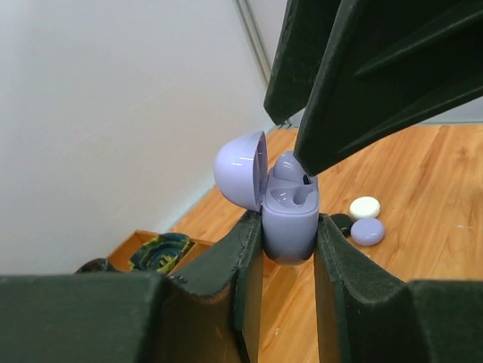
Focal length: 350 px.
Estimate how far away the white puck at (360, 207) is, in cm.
54.7
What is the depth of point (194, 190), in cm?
80.3
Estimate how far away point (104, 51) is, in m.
0.623
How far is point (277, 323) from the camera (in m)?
0.450
